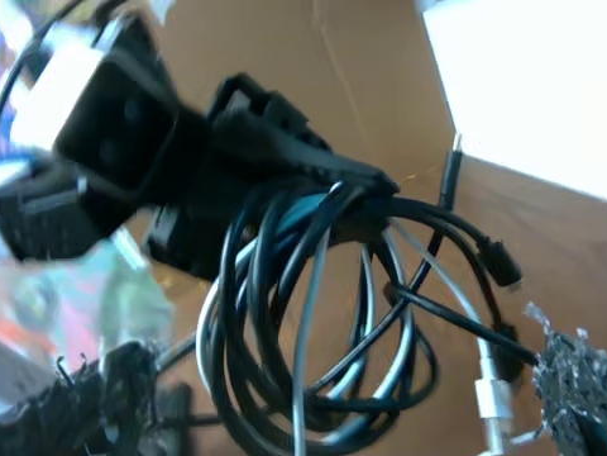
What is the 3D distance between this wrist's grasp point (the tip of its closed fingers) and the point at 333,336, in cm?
56.2

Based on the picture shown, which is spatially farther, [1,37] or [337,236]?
[1,37]

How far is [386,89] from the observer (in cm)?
94.1

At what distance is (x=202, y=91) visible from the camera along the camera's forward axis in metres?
0.880

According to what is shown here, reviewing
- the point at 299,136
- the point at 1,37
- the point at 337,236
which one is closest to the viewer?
the point at 337,236

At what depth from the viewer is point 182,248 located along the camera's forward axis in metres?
0.185

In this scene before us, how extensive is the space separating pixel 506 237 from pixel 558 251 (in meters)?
0.091

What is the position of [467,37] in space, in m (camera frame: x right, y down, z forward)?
(0.326, -0.379, 0.787)

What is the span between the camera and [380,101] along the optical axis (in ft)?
3.110

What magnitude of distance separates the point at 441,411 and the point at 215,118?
407mm

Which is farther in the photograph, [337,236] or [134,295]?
[134,295]

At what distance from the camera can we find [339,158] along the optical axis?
16.3 cm

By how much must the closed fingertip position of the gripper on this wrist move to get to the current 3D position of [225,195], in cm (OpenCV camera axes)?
(-4.0, -4.8, 8.4)

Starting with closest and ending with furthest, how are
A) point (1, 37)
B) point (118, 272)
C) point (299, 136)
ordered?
1. point (299, 136)
2. point (1, 37)
3. point (118, 272)

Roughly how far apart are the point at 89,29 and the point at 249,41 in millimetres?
777

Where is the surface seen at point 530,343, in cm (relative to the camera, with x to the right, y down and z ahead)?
(27.1, 13.8, 46.8)

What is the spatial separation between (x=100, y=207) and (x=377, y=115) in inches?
31.56

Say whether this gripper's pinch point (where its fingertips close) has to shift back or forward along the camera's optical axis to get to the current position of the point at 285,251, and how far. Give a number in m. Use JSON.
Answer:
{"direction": "forward", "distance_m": 0.056}

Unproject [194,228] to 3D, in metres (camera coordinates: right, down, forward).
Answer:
(-0.048, 0.000, 0.186)

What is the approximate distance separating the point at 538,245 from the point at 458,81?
1.488 feet

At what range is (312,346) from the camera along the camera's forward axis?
0.640 meters

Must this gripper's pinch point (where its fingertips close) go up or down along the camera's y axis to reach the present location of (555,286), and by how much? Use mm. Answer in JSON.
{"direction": "down", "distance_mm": 45}

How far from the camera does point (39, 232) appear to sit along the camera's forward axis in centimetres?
26.9

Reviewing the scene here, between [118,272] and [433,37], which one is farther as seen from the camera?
[118,272]

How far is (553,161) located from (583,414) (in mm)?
769

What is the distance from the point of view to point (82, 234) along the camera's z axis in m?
0.266

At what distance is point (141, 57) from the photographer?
0.531 feet
